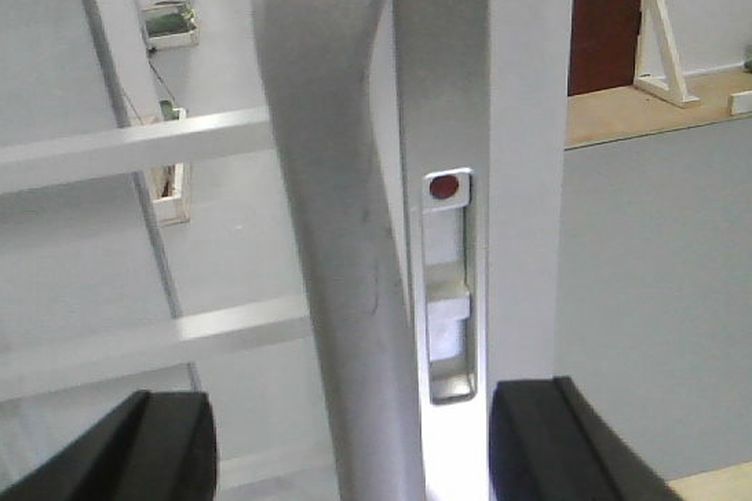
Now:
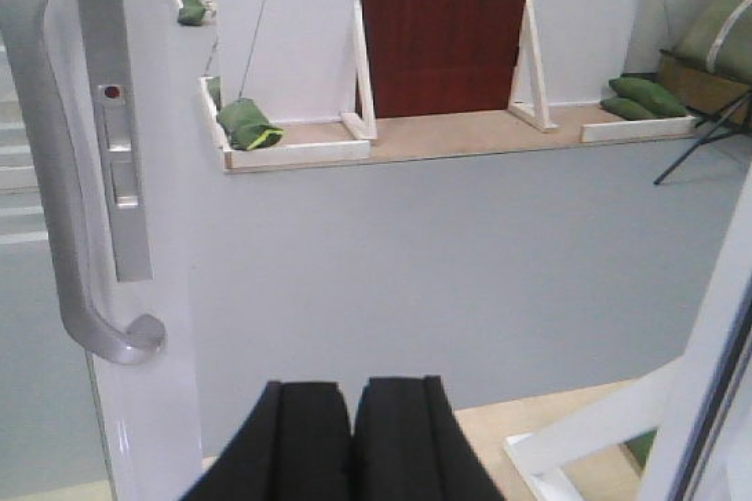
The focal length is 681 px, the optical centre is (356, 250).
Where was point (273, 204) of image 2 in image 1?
hidden
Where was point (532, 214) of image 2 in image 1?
[685, 209]
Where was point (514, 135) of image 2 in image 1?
[647, 114]
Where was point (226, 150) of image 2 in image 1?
hidden
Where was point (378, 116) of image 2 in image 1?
hidden
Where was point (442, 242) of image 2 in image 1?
[580, 256]
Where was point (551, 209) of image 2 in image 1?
[708, 202]
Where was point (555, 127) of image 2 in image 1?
[696, 100]
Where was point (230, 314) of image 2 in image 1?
hidden
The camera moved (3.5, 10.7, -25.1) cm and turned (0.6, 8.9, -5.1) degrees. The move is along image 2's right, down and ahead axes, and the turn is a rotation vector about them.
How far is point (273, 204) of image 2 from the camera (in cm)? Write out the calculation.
Same point in image 1: hidden, so can't triangulate
Depth ≈ 251.9 cm
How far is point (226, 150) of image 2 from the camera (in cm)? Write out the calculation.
Same point in image 1: hidden, so can't triangulate
Depth ≈ 276.3 cm
